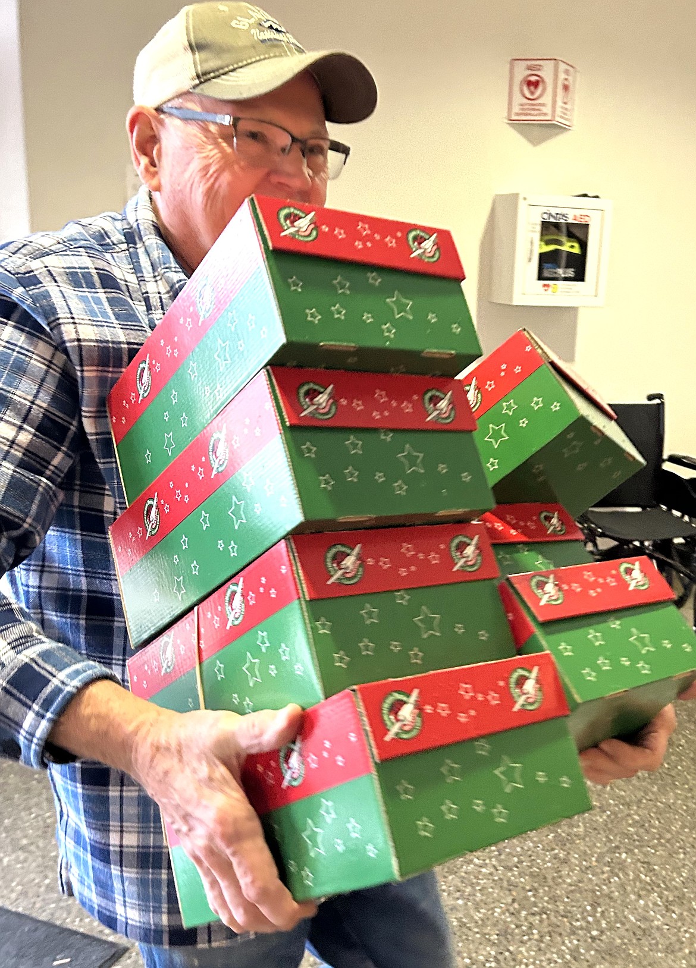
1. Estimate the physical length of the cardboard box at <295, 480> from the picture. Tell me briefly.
Roughly 29.7 cm.
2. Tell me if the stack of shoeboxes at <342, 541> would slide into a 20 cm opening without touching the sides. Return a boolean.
false
